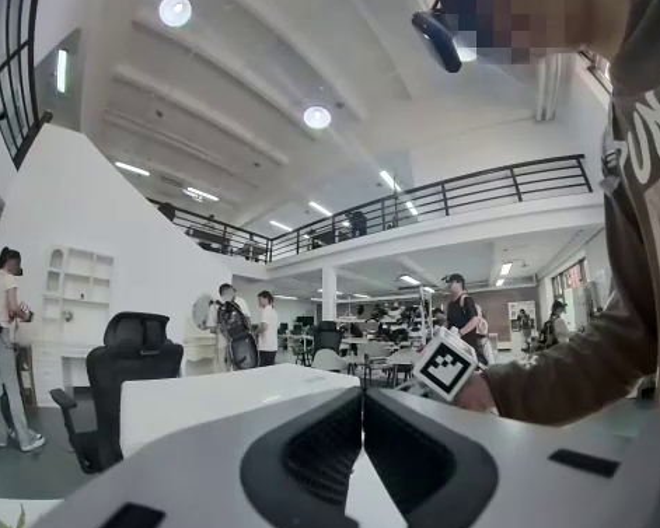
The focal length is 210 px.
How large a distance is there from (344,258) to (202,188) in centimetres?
539.9

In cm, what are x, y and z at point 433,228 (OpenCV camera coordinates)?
(169.6, -61.0, 323.5)

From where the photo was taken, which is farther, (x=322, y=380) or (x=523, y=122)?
(x=523, y=122)

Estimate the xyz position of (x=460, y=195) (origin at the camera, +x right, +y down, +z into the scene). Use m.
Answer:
(2.285, -1.285, 3.303)

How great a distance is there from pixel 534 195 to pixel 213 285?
581.4cm

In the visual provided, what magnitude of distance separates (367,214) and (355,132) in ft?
6.88

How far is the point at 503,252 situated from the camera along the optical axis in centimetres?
351.3

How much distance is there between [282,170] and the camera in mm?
6010

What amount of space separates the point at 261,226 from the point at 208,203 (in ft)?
6.77

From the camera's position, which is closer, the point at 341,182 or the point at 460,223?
the point at 460,223

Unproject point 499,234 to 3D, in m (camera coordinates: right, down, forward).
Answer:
(2.560, -0.513, 2.636)

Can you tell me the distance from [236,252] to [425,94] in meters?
5.80

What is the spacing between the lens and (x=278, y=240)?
6005 millimetres

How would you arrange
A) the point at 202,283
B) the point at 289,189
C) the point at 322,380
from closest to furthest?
the point at 322,380, the point at 202,283, the point at 289,189

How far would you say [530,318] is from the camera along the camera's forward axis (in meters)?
4.46

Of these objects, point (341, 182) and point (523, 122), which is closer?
point (523, 122)

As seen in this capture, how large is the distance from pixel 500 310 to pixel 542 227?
4.05 m

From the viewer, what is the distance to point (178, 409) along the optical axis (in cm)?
25.3

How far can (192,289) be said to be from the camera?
10.821 feet

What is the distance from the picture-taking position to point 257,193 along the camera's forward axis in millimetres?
6823

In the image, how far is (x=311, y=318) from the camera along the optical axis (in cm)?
660.8

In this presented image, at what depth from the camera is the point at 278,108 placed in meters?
4.33

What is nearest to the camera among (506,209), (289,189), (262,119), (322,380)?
(322,380)
